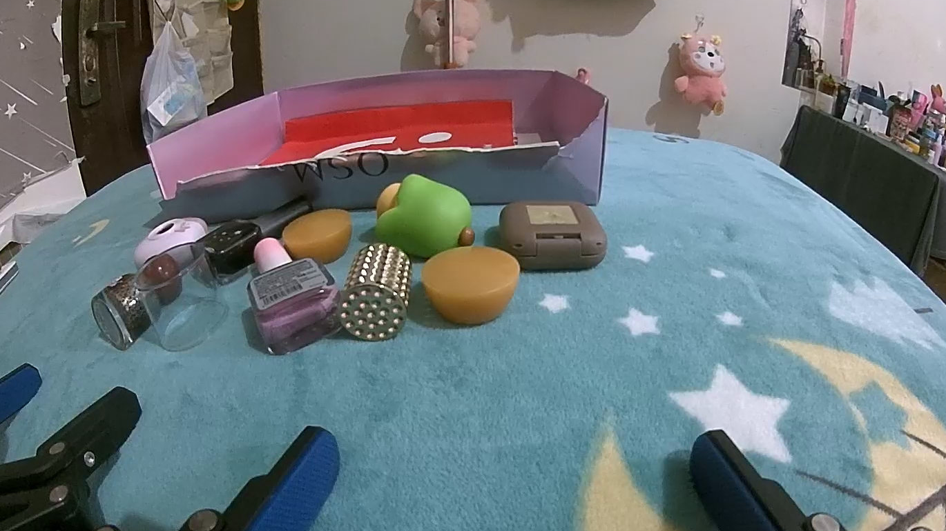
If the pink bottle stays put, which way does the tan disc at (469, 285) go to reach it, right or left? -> Left
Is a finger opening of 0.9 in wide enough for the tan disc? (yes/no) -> No
